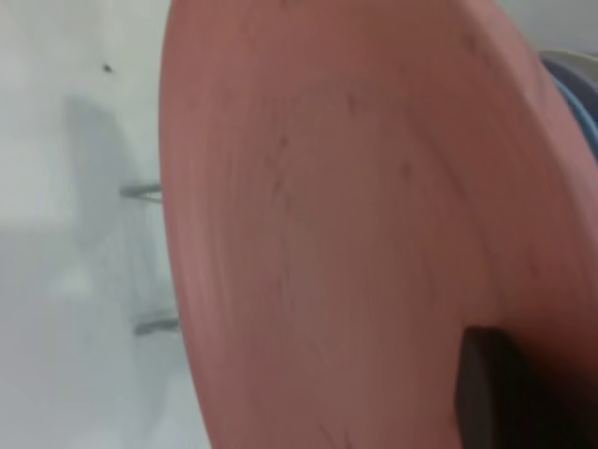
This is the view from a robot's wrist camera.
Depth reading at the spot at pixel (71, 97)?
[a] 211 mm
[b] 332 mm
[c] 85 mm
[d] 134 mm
b

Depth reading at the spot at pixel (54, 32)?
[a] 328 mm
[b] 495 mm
a

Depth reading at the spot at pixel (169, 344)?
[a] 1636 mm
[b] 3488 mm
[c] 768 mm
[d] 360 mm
d

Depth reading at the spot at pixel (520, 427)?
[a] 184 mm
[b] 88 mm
b

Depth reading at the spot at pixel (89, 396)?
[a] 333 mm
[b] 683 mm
a

